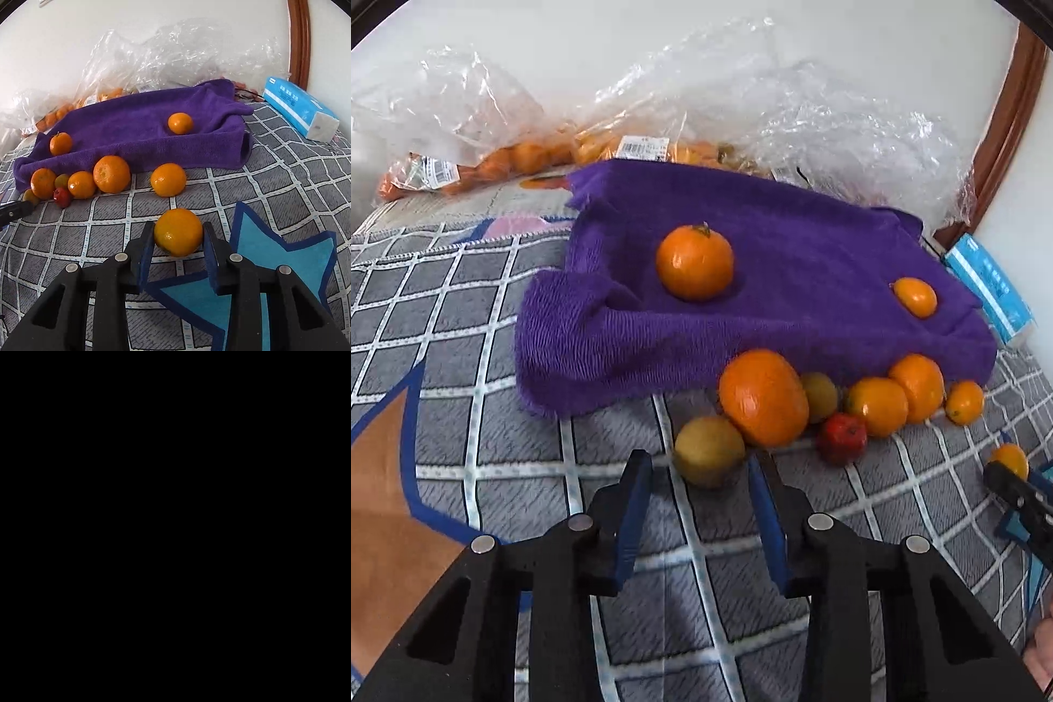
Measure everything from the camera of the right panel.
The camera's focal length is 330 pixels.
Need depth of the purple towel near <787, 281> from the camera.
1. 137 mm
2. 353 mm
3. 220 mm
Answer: 3
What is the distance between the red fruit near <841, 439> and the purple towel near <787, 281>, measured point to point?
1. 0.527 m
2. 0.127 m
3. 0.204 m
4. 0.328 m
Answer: 2
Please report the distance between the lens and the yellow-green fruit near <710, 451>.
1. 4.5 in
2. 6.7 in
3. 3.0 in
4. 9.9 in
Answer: 1
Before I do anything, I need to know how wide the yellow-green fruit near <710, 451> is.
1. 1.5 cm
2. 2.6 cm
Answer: 2
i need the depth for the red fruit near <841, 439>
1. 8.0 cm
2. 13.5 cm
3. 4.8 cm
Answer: 2
